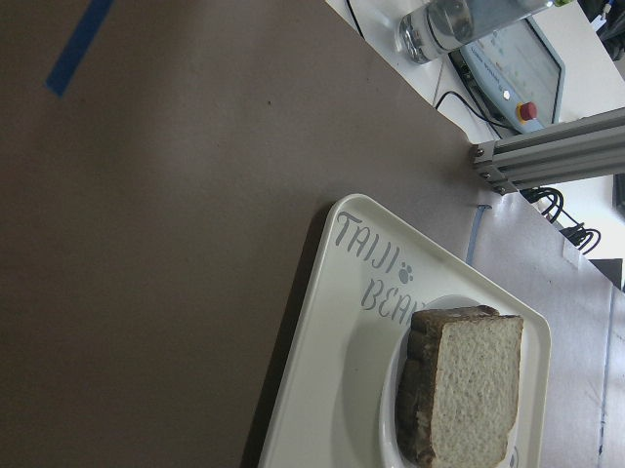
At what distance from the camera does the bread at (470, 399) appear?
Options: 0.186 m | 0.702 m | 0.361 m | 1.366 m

0.361 m

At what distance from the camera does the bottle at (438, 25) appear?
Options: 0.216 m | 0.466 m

0.466 m

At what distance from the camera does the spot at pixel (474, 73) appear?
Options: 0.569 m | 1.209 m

0.569 m

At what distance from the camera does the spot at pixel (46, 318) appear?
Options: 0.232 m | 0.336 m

0.232 m

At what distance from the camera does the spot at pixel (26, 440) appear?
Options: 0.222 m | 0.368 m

0.222 m

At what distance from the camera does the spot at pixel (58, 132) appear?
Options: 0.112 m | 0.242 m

0.242 m

